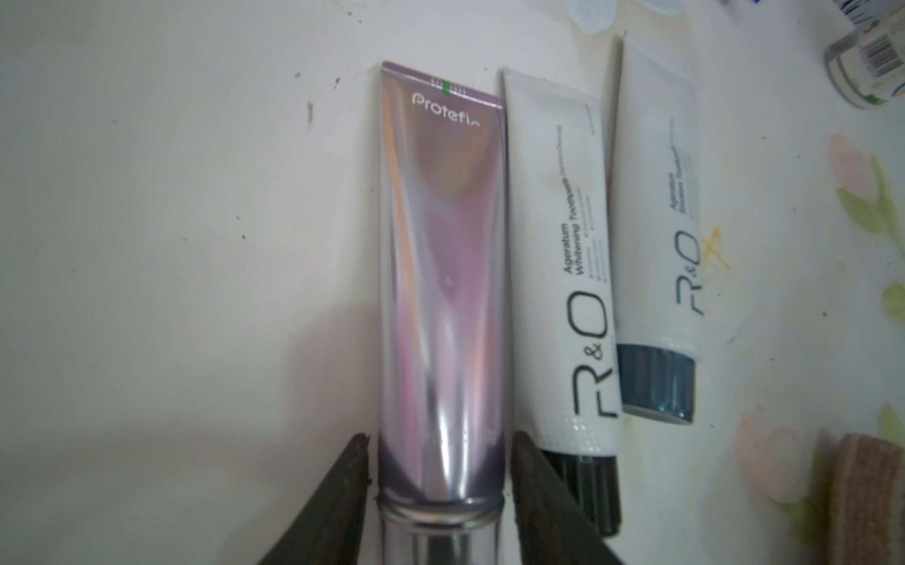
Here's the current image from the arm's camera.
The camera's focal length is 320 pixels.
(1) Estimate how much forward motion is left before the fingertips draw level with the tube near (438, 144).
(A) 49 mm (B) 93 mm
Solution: A
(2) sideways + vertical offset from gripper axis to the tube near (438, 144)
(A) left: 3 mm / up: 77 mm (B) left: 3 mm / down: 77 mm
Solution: A
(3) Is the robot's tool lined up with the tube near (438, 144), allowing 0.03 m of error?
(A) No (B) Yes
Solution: A
